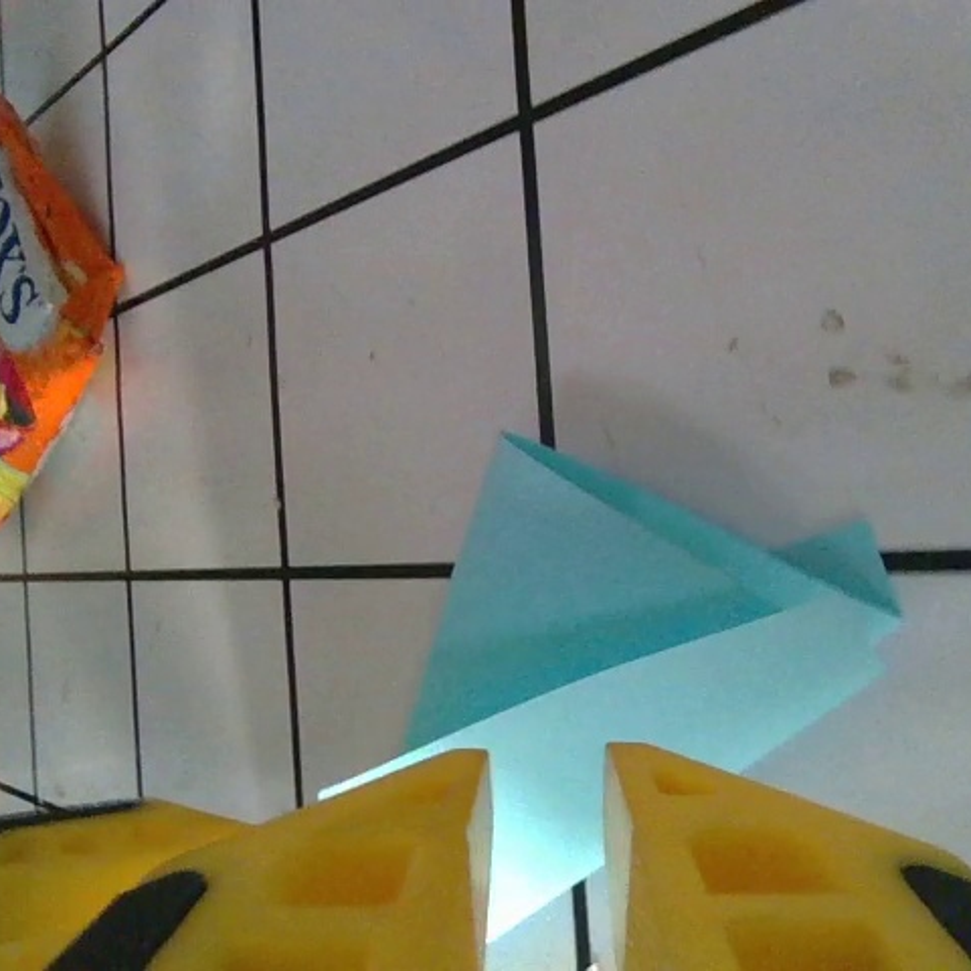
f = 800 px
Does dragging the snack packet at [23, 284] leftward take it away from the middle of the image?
yes
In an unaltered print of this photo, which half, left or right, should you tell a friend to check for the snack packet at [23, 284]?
left
